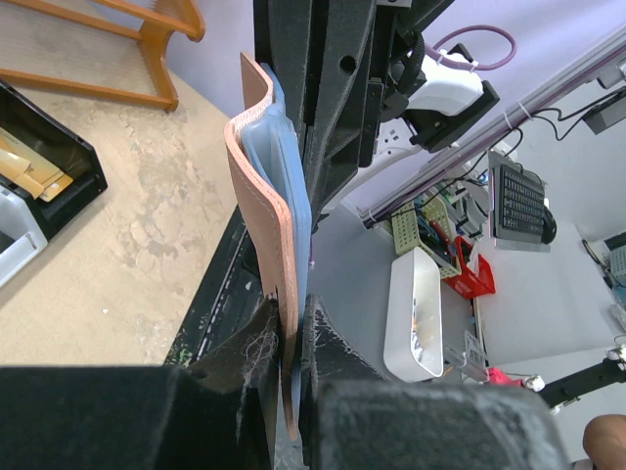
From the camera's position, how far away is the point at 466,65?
46.9cm

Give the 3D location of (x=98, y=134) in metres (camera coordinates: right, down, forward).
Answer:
(-0.352, -0.166, 0.604)

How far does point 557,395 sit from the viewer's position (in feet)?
3.021

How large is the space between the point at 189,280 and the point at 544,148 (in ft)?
8.619

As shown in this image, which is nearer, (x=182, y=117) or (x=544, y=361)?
(x=182, y=117)

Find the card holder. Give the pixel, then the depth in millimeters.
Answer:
[262,225], 110 millimeters

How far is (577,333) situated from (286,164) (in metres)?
3.080

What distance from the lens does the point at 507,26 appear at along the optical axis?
0.700 m

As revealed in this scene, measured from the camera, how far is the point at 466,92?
47.1 centimetres

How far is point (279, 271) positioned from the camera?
0.357 ft

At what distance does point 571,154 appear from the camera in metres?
2.486

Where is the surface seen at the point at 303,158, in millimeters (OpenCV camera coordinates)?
(-6, -36, 169)

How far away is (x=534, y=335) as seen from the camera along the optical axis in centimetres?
276.7

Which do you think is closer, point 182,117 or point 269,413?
point 269,413

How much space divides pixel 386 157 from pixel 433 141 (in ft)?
0.235

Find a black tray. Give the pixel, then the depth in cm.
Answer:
(63,165), 51.7 cm

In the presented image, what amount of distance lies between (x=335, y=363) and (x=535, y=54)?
861 mm

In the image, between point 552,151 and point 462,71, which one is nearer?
point 462,71

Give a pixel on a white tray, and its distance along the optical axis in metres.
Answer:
(12,246), 0.408 metres

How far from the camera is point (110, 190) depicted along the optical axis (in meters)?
0.570
